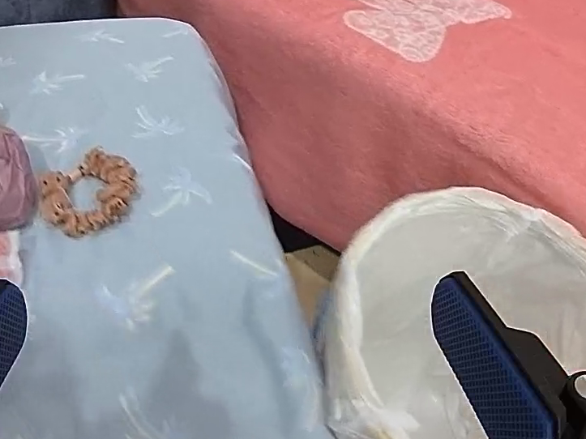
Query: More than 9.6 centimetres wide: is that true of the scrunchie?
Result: no
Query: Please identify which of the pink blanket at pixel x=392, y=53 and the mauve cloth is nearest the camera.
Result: the mauve cloth
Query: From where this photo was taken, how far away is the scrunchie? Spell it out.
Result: thirty-six centimetres
